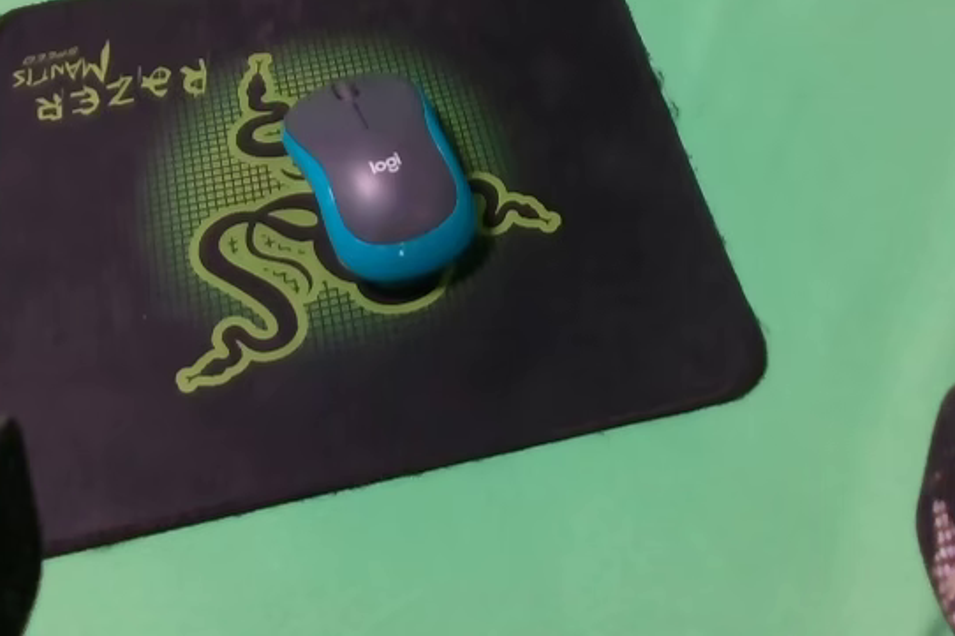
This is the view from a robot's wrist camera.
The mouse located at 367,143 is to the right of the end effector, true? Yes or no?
no
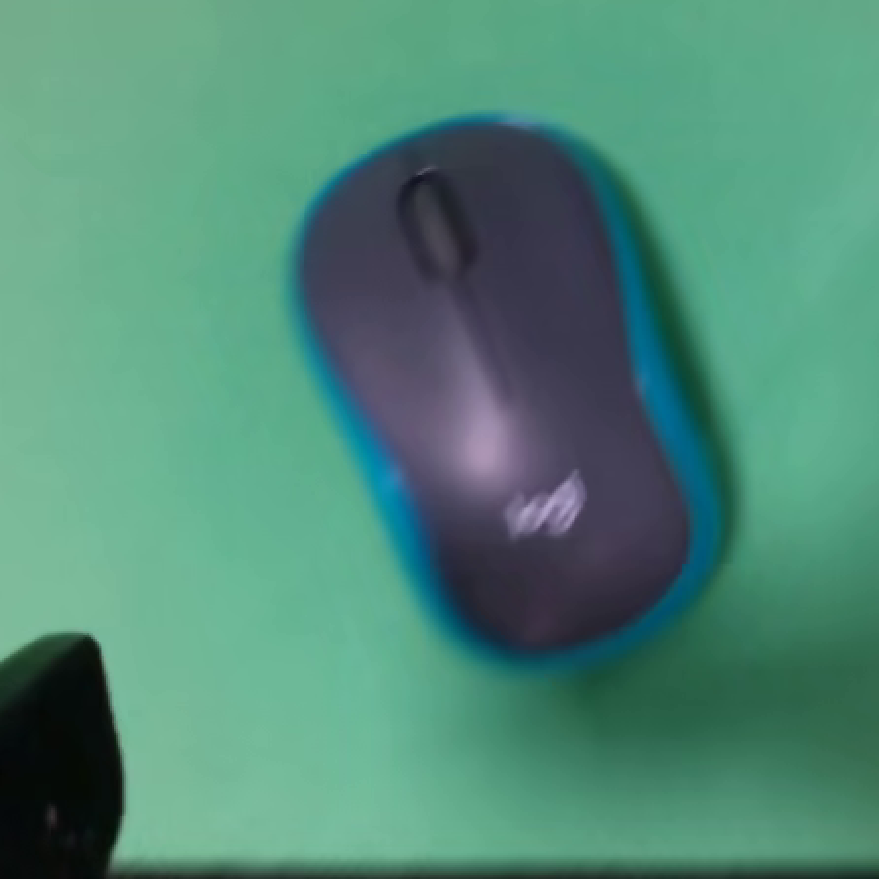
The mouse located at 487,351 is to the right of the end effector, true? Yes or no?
no
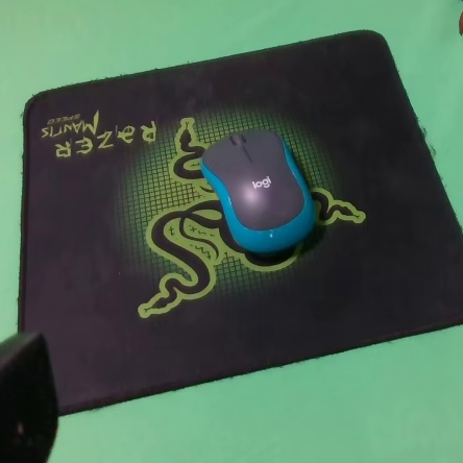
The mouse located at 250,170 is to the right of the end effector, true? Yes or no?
no
